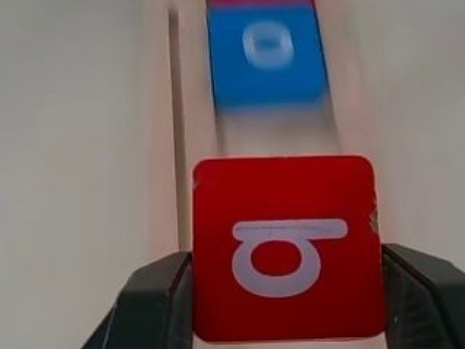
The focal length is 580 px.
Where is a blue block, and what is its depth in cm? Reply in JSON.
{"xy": [264, 47], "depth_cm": 15.8}
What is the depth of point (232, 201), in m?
0.10
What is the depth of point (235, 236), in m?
0.10
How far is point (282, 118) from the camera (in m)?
0.16
